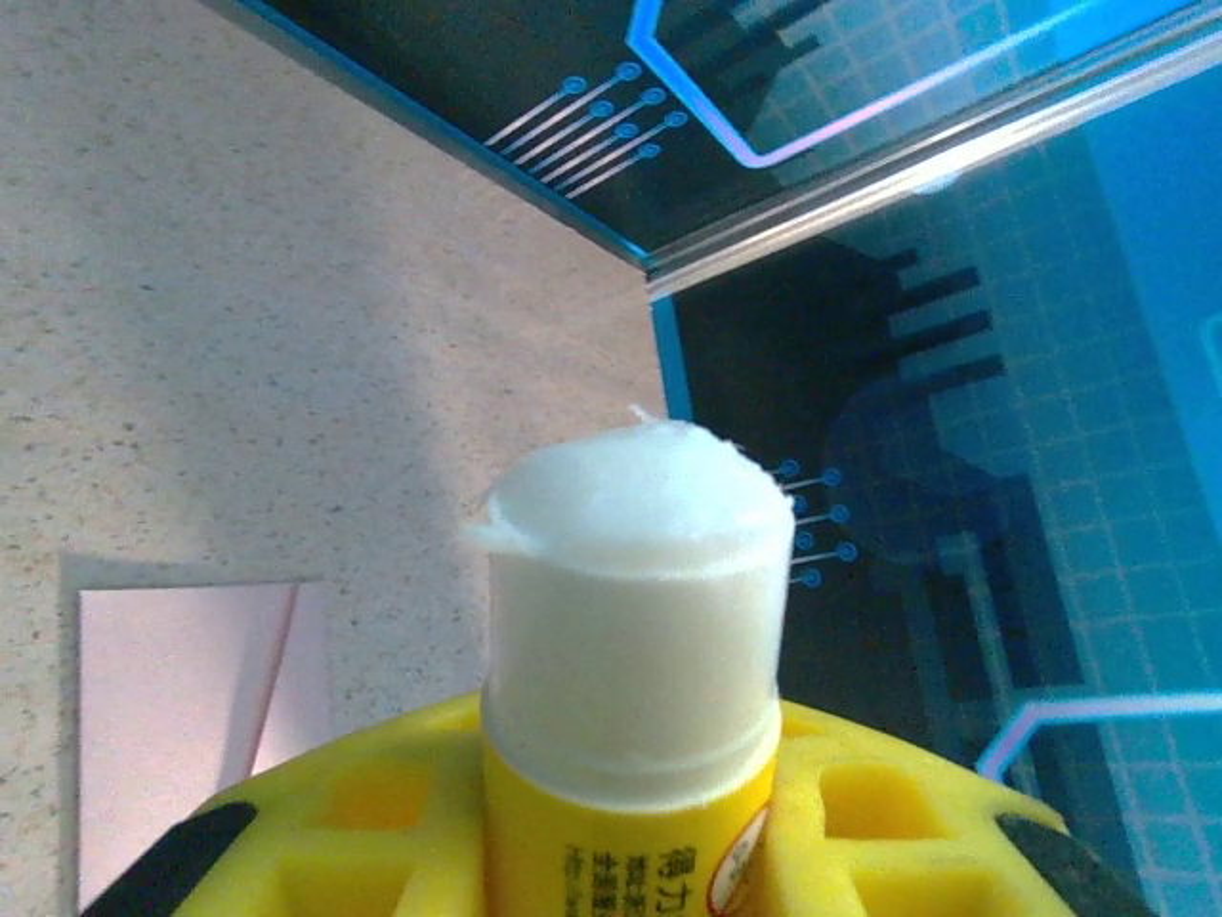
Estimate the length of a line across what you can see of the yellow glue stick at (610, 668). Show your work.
Physical size ~ 2.4 cm
Edge pixels: (489, 668), (776, 668)
Apparent size = 776 - 489 = 287 px
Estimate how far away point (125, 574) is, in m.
0.308
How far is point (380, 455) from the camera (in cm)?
43.6
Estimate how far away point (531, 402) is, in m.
0.572
